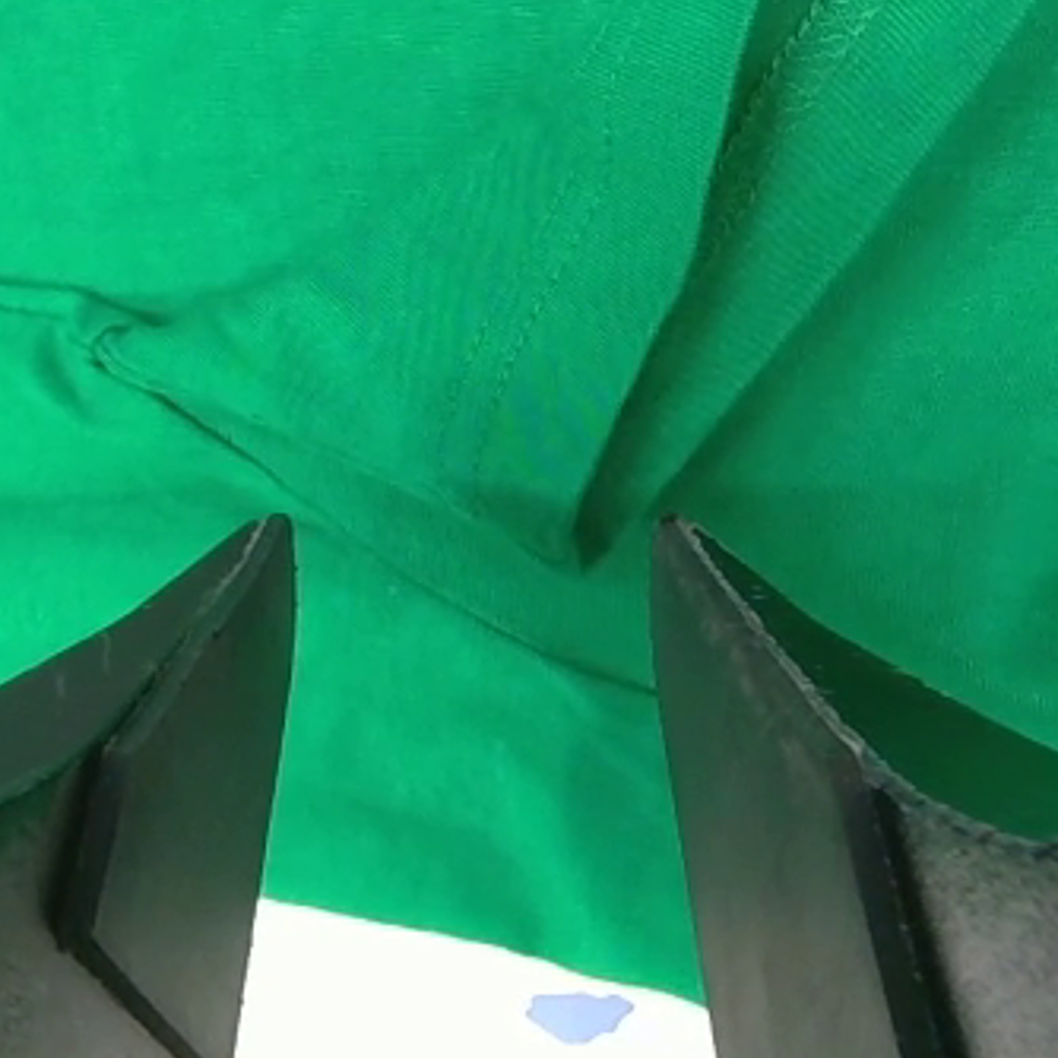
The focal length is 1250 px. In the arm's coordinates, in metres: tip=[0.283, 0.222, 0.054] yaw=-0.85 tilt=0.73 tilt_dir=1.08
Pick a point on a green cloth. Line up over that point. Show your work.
Green cloth: pixel (473, 99)
Going straight down, the gripper lands at: (522, 504)
Gap right in the picture ≈ -0.011 m
Gap up in the picture ≈ 0.055 m
Picture right, in the arm's axes = (cos(yaw), sin(yaw)) = (cos(-0.85), sin(-0.85)) = (0.660, -0.751)
Picture up, in the arm's axes = (-sin(yaw), cos(yaw)) = (0.751, 0.660)
Move = gap right × picture right + gap up × picture up = -0.011 × (0.660, -0.751) + 0.055 × (0.751, 0.660) = (0.034, 0.045) m
Target = tip + move = (0.283, 0.222) + (0.034, 0.045) = (0.317, 0.267) m
Length of the move = √(0.034² + 0.045²) = 0.056 m
Already lined up (within 0.02 m)? 0.056 ≥ 0.02, so no
